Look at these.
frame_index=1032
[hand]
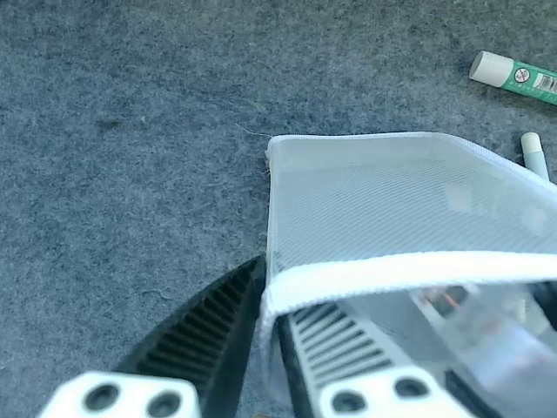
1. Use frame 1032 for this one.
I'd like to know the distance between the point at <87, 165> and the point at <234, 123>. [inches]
4.7
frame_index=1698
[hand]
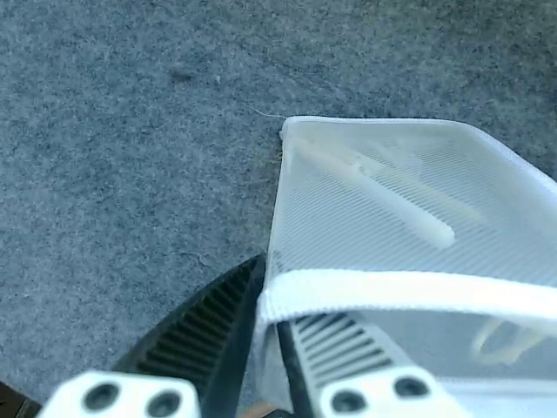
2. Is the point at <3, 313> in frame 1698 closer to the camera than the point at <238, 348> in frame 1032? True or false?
False
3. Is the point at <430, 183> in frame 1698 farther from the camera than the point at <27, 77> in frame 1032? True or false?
False
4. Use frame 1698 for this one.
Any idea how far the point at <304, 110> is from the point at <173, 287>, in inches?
6.5
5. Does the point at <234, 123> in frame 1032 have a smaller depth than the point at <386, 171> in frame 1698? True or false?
False
